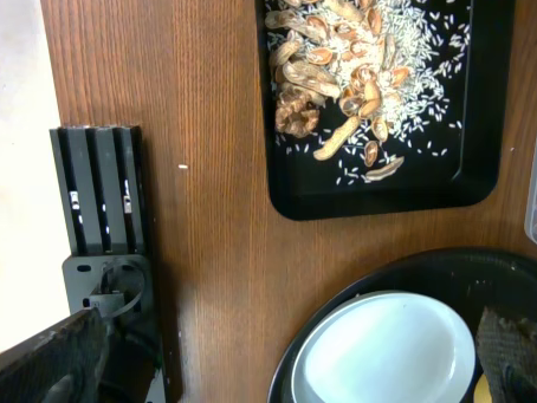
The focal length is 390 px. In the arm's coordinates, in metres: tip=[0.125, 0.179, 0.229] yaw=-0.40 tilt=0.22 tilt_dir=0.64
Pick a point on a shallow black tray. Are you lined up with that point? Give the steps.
Shallow black tray: at (440, 182)
Where the gripper would land: (261, 157)
Offset right in the image ~ 0.161 m
Offset up in the image ~ -0.024 m
Image right, in the arm's axes = (cos(yaw), sin(yaw)) = (cos(-0.40), sin(-0.40)) = (0.921, -0.389)
Image up, in the arm's axes = (-sin(yaw), cos(yaw)) = (0.389, 0.921)
Move = offset right * image right + offset up * image up = 0.161 * (0.921, -0.389) + (-0.024) * (0.389, 0.921) = (0.139, -0.085) m
Goal = tip + move = (0.125, 0.179) + (0.139, -0.085) = (0.264, 0.094) m
Distance to move = sqrt(0.139**2 + (-0.085)**2) = 0.163 m
Lined up (within 0.02 m)? 0.163 >= 0.02, so no
